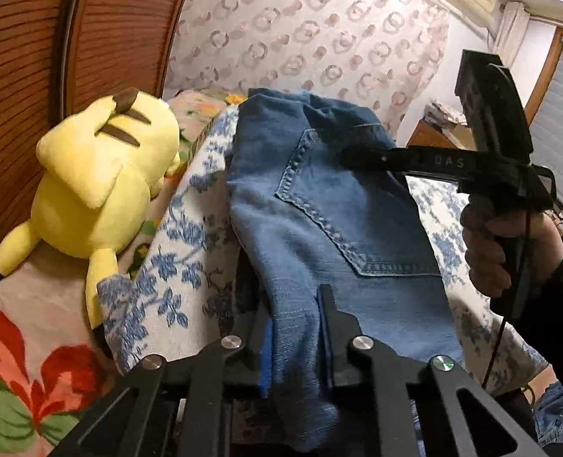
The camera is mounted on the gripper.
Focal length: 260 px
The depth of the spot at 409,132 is 2.1 metres.
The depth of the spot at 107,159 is 0.3 metres.
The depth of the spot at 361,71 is 1.8 metres.
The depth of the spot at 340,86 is 1.9 metres.
